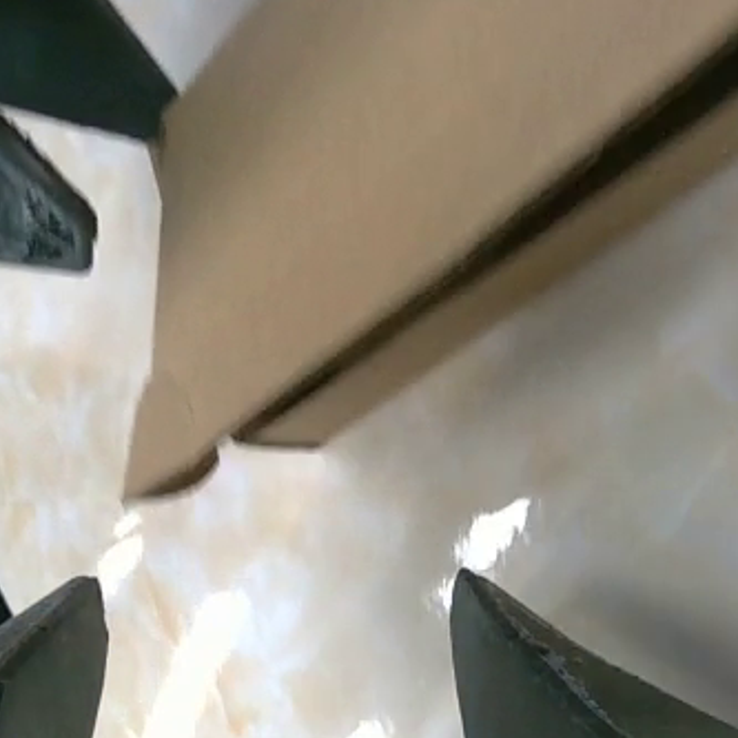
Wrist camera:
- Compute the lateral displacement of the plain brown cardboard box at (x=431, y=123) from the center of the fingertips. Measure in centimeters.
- Right by 2.2cm
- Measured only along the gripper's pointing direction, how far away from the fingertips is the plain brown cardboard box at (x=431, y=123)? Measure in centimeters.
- Approximately 3.7cm
